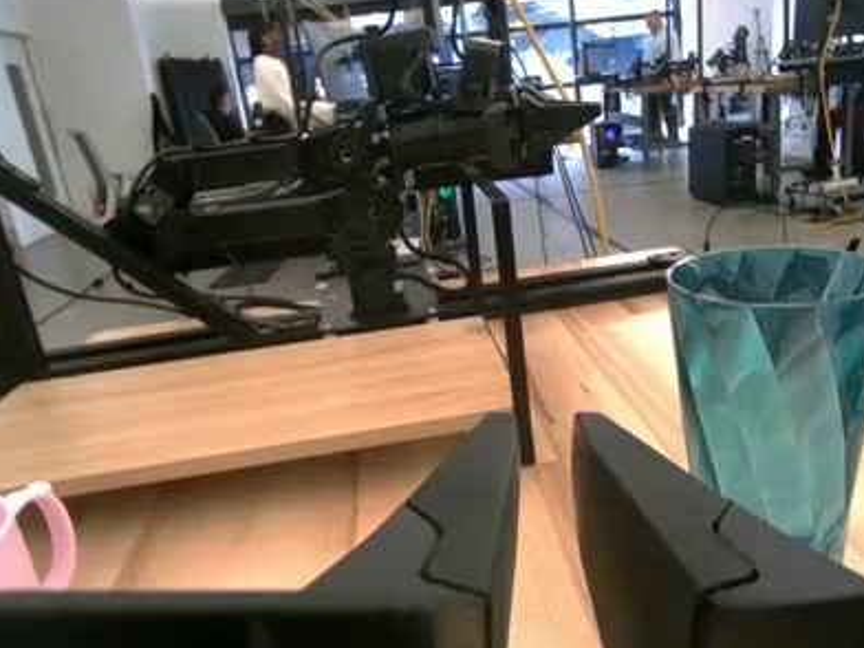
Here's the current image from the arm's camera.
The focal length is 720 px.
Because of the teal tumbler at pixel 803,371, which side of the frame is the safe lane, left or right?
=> left
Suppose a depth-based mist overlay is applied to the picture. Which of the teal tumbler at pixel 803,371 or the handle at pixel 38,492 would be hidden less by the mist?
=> the teal tumbler
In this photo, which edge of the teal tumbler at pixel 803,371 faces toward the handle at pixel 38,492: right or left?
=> left
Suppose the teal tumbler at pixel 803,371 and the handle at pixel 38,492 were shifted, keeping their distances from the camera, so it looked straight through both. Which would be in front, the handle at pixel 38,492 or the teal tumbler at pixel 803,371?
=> the teal tumbler
